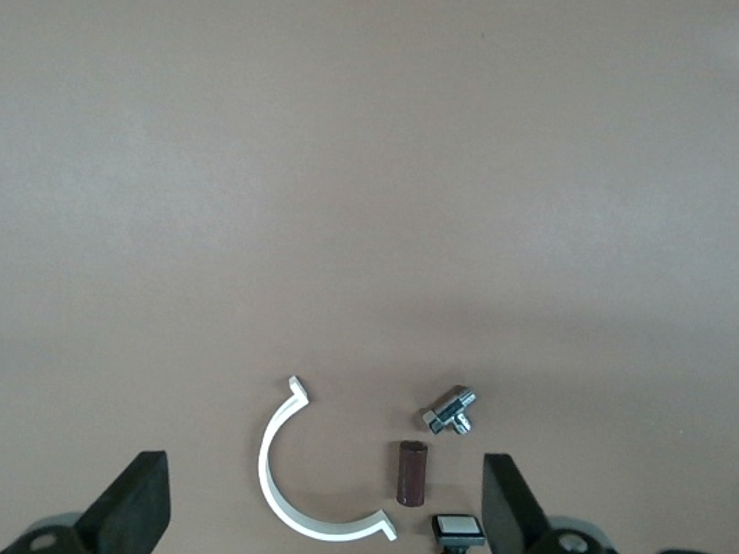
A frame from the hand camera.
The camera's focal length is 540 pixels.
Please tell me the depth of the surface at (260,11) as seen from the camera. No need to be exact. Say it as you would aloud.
Twenty-one inches.

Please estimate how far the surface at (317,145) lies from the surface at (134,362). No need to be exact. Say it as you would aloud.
Eleven inches.

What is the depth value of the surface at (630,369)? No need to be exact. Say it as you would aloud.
Twenty-three inches.

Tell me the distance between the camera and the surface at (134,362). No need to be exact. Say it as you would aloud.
Twenty-one inches.

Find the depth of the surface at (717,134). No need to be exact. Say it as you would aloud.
Twenty-three inches.

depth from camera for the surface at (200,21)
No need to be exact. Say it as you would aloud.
Twenty-one inches.

